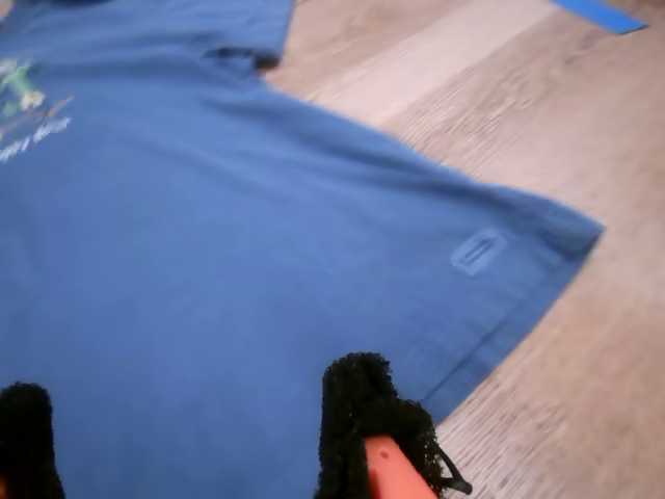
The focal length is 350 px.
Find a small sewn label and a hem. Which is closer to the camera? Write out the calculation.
Small sewn label: pixel (478, 251), depth ≈ 21.9 cm
Hem: pixel (499, 343), depth ≈ 19.9 cm
Depths: 19.9 < 21.9
Closer to the camera: hem
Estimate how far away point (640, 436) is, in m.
0.177
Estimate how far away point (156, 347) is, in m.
0.209
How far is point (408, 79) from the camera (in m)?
0.280
